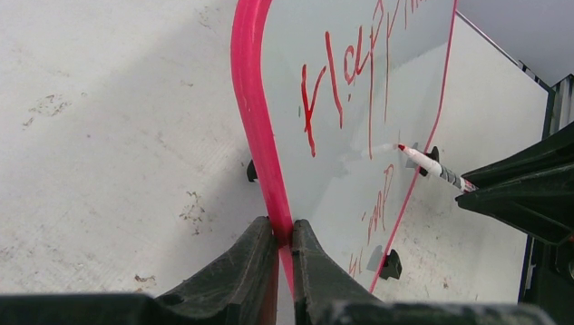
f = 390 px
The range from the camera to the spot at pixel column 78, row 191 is 11.7 inches.
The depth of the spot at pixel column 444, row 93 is 20.9 inches.
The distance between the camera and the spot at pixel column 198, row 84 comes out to 14.8 inches.
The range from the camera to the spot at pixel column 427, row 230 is 16.5 inches.
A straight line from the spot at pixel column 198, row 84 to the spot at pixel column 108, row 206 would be 5.6 inches long.
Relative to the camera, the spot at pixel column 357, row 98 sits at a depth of 7.1 inches.
